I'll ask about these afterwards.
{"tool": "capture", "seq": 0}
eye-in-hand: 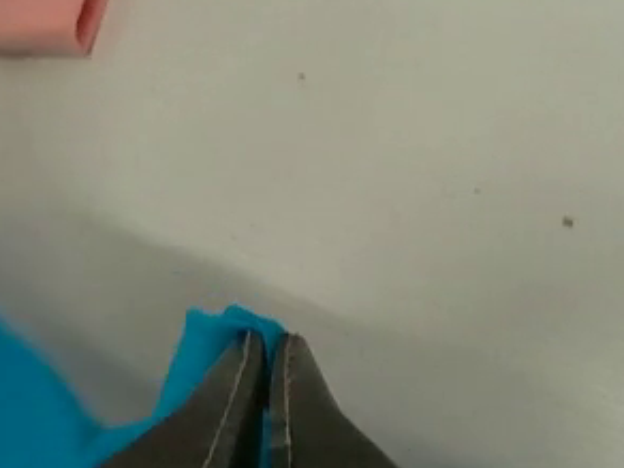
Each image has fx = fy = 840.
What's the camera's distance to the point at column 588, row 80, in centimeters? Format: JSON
{"estimate_cm": 47.5}
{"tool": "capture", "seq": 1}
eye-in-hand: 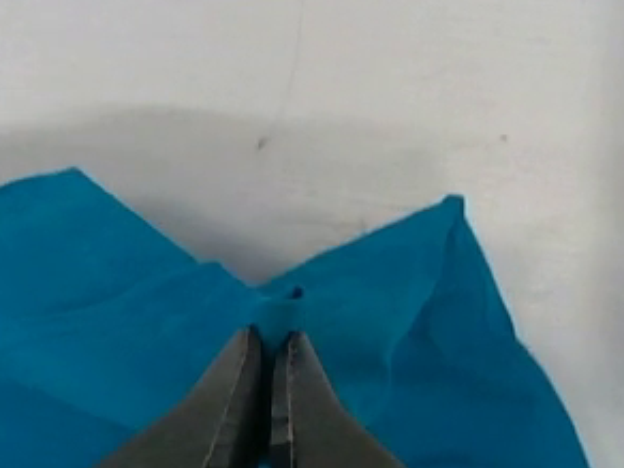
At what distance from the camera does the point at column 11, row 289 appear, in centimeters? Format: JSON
{"estimate_cm": 28.1}
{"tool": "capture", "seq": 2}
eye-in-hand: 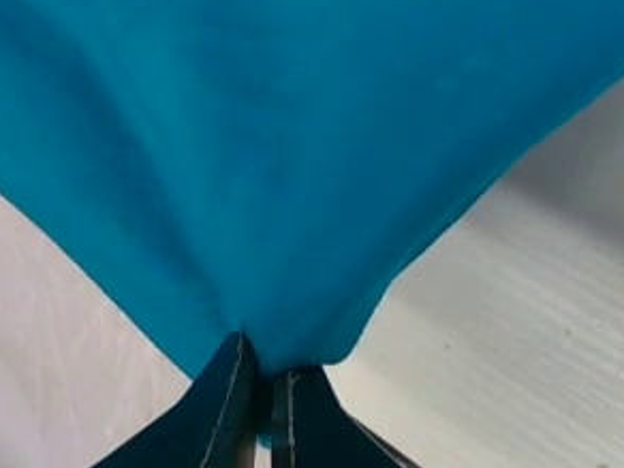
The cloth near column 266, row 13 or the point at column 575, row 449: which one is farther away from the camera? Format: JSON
{"estimate": "point at column 575, row 449"}
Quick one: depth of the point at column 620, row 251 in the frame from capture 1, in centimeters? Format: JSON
{"estimate_cm": 30.6}
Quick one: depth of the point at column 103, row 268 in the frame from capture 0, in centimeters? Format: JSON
{"estimate_cm": 59.6}
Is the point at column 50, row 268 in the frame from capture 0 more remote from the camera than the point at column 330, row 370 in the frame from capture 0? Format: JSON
{"estimate": true}
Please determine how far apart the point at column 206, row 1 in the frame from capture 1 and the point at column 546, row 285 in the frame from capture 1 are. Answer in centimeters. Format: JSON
{"estimate_cm": 17.1}
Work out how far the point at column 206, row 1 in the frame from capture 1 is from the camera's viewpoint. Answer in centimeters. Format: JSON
{"estimate_cm": 33.2}
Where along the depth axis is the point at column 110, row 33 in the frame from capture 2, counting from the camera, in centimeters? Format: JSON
{"estimate_cm": 18.5}
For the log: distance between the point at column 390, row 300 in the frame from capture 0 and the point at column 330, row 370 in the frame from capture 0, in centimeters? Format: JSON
{"estimate_cm": 5.5}
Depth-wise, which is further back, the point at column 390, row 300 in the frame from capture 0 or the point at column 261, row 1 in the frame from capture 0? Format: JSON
{"estimate": "point at column 261, row 1 in the frame from capture 0"}
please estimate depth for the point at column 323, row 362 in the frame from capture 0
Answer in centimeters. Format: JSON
{"estimate_cm": 49.6}
